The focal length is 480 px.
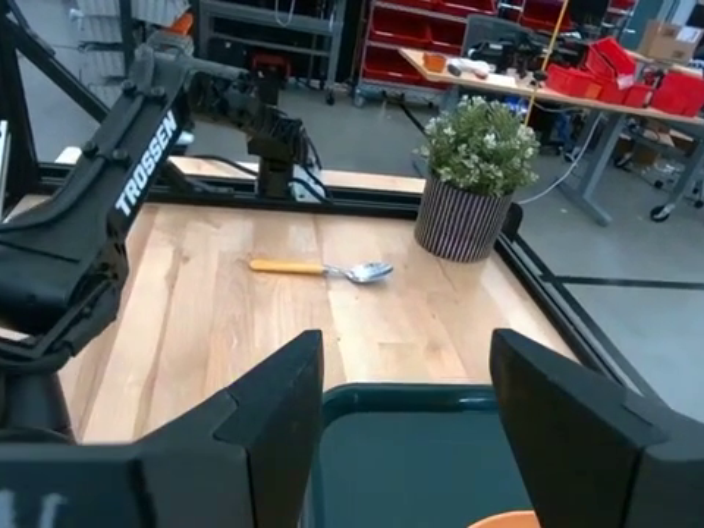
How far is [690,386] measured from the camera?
1.572 meters

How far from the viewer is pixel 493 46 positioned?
2.222 metres

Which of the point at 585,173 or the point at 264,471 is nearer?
the point at 264,471

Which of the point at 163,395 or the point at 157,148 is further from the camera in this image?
the point at 163,395

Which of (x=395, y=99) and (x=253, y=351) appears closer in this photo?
(x=253, y=351)

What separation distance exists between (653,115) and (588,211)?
574 millimetres

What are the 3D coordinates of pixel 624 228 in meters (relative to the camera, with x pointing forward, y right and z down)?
(2.517, 1.470, -0.193)

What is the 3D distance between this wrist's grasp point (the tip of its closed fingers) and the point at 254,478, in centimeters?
5.6

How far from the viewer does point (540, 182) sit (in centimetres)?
283.0

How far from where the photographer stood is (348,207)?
0.725 meters

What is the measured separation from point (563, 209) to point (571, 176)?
439 millimetres

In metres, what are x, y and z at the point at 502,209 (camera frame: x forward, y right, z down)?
(0.632, 0.202, -0.074)

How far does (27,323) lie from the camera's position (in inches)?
10.48

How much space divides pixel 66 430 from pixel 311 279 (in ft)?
1.102

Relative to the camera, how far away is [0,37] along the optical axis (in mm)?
526

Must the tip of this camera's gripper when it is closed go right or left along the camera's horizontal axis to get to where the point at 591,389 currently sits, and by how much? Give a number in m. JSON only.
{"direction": "right", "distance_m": 0.025}

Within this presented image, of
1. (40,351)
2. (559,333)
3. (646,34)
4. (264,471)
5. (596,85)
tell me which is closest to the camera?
(264,471)

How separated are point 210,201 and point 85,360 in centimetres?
31.1

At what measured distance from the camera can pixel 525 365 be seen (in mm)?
86

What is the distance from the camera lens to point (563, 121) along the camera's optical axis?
323.6 cm

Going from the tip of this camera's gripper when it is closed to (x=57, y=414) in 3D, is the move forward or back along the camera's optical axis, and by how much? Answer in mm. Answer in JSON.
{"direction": "forward", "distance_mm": 166}

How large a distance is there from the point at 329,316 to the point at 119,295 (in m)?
0.259

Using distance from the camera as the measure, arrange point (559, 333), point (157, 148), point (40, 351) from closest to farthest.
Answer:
1. point (40, 351)
2. point (157, 148)
3. point (559, 333)

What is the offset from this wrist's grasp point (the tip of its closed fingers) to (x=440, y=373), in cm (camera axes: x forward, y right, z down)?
(37.5, 7.9, 9.3)

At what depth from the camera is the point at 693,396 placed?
5.034 feet

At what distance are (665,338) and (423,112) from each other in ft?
7.470

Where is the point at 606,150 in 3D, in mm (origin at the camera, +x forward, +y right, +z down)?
(2541, 1386, -618)
